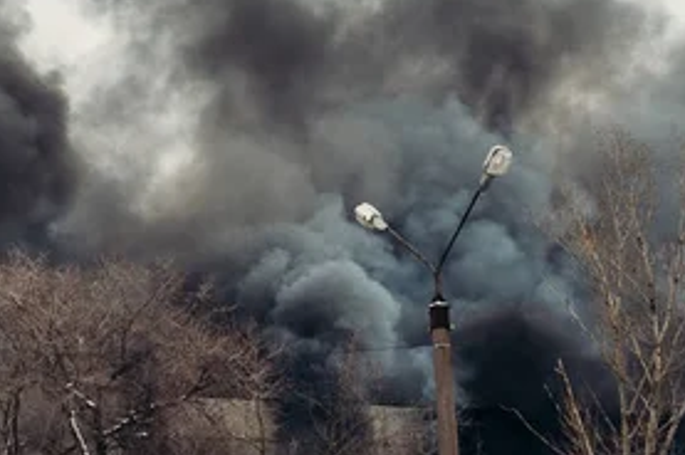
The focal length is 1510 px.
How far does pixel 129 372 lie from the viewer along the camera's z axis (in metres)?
23.2

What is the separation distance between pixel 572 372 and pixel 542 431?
5.10 m

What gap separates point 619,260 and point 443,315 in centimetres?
1336

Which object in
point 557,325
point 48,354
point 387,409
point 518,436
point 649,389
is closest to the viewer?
point 48,354

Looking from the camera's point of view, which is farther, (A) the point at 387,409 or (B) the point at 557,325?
(B) the point at 557,325

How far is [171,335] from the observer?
23911 mm

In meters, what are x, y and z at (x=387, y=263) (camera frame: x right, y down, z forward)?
(1.99, 1.62, 69.22)

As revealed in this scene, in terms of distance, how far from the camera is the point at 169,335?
2386cm

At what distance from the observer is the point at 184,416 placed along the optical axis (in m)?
24.7

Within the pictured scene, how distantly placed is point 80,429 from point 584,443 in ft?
29.0

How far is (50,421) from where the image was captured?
23.8 metres

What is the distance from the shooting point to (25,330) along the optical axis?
2262 centimetres

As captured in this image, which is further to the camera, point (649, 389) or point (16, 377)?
point (649, 389)

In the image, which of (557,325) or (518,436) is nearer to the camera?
(518,436)

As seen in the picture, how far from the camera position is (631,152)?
2854 cm

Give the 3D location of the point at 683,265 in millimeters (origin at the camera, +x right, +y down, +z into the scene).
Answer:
(5843, 651, 26771)

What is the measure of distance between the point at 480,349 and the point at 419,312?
5.42m

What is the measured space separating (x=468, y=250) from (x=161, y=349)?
4655 cm

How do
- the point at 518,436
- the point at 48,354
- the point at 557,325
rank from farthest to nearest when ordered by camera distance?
the point at 557,325 > the point at 518,436 > the point at 48,354

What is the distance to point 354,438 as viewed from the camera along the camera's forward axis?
1019 inches

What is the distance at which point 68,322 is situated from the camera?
22.8m

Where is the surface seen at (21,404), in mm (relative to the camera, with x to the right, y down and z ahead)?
(-5076, 2805, 23649)

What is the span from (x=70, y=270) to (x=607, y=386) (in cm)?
3820
